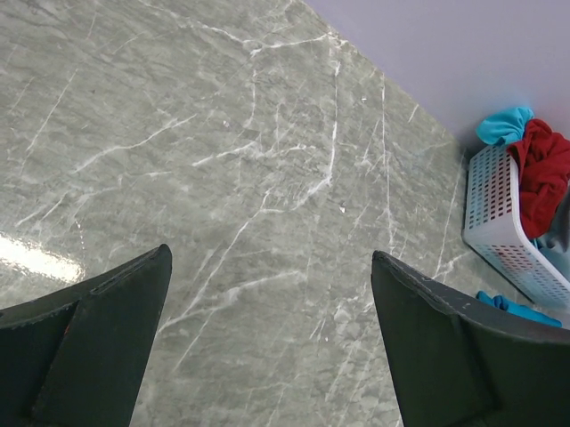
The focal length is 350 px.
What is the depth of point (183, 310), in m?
0.299
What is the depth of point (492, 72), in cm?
54.6
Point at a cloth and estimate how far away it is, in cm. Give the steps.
Location: (501, 128)
Opposite edges: (478, 136), (531, 118)
Size in the image = sqrt((531 - 478)^2 + (136 - 118)^2) = 56 px
Real size ≈ 8.9 cm
Distance from the camera = focal length * real size / size in the image = 350 * 8.9 / 56 = 55.6 cm
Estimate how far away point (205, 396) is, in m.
0.290
